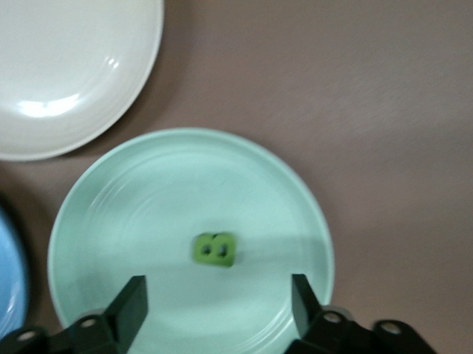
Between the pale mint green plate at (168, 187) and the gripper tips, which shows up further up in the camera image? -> the pale mint green plate at (168, 187)
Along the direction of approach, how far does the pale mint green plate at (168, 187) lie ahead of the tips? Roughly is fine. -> 6 cm
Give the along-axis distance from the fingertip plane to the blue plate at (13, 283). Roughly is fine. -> 5 cm
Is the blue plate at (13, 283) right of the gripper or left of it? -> left
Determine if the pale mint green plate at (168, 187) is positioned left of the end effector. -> yes
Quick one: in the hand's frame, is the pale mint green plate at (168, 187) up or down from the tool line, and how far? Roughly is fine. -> 5 cm up
